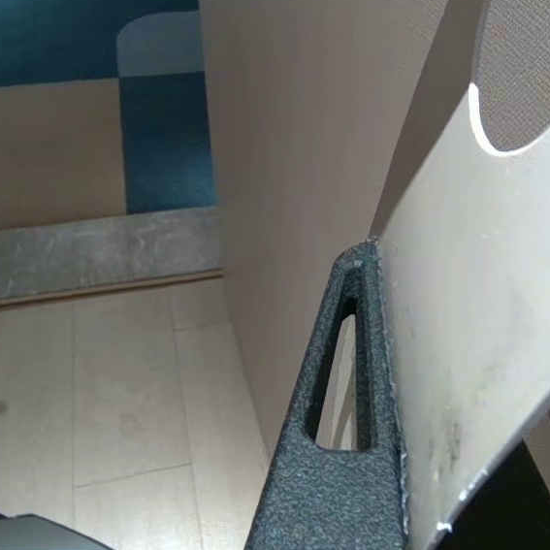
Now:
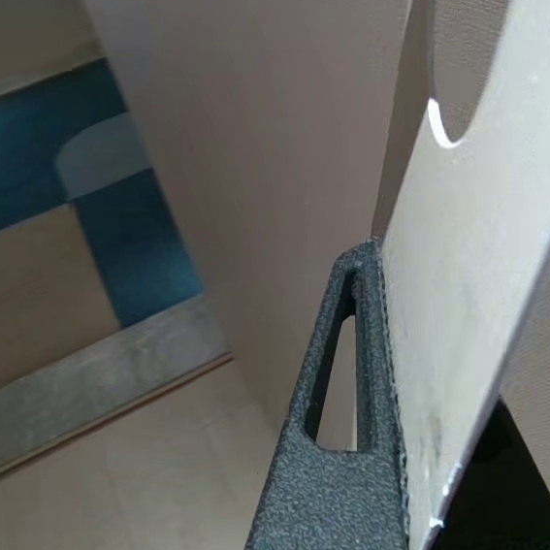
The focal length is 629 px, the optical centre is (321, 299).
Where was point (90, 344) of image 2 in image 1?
[94, 219]
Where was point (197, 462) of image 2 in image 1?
[158, 359]
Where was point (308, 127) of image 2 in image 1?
[348, 52]
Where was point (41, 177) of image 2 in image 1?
[98, 45]
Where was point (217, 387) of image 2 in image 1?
[200, 298]
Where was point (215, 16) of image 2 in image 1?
out of view
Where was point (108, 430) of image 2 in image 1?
[85, 303]
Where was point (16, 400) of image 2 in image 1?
[8, 247]
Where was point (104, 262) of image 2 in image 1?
[131, 146]
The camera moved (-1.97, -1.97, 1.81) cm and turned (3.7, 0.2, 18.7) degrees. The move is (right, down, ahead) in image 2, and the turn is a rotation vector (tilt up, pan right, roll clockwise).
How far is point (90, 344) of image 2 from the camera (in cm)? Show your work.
Match in image 1: (94, 219)
Lens distortion: small
With the camera's turn undone = (94, 219) rotated by (-3.7, -0.2, -18.7) degrees = (85, 336)
Shift in y = 336 - 344 = -8 px, too small to triangulate
Estimated depth ≈ 151.4 cm
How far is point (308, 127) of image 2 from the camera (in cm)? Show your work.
Match in image 1: (348, 52)
Lens distortion: small
With the camera's turn undone = (348, 52) rotated by (-3.7, -0.2, -18.7) degrees = (273, 102)
Shift in x = 273 - 308 = -35 px
Pixels from centre = 273 - 321 = -48 px
Depth = (focal length × move right - pixels from centre × move ahead) / shift = (629 × (-1.97) - (-48) × 1.81) / (-35) = (-1239.13 - (-86.88)) / (-35) = -1152.25 / (-35) = 32.9 cm
